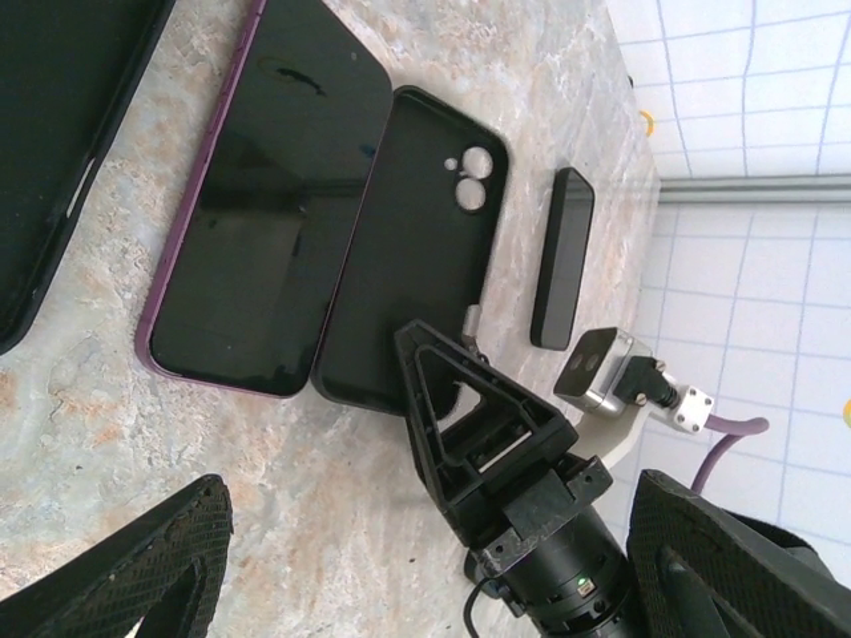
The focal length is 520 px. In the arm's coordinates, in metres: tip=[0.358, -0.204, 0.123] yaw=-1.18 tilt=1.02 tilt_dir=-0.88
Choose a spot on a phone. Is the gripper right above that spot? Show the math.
Phone: at (266, 200)
Spot straight below the gripper: (112, 387)
Offset right in the picture ≈ 0.056 m
Offset up in the picture ≈ 0.056 m
Picture right, in the arm's axes = (cos(yaw), sin(yaw)) = (cos(-1.18), sin(-1.18)) = (0.381, -0.925)
Picture up, in the arm's axes = (-sin(yaw), cos(yaw)) = (0.925, 0.381)
Move = offset right · picture right + offset up · picture up = 0.056 · (0.381, -0.925) + 0.056 · (0.925, 0.381) = (0.073, -0.030) m
New position = tip + move = (0.358, -0.204) + (0.073, -0.030) = (0.431, -0.234) m
Distance to move = √(0.073² + (-0.030)²) = 0.079 m
Lined up (within 0.02 m)? 0.079 ≥ 0.02, so no
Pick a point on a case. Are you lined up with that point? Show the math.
Case: at (412, 253)
Spot straight below the gripper: (112, 387)
Offset right in the picture ≈ 0.151 m
Offset up in the picture ≈ 0.028 m
Picture right, in the arm's axes = (cos(yaw), sin(yaw)) = (cos(-1.18), sin(-1.18)) = (0.381, -0.925)
Picture up, in the arm's axes = (-sin(yaw), cos(yaw)) = (0.925, 0.381)
Move = offset right · picture right + offset up · picture up = 0.151 · (0.381, -0.925) + 0.028 · (0.925, 0.381) = (0.083, -0.129) m
New position = tip + move = (0.358, -0.204) + (0.083, -0.129) = (0.441, -0.333) m
Distance to move = √(0.083² + (-0.129)²) = 0.153 m
Lined up (within 0.02 m)? 0.153 ≥ 0.02, so no
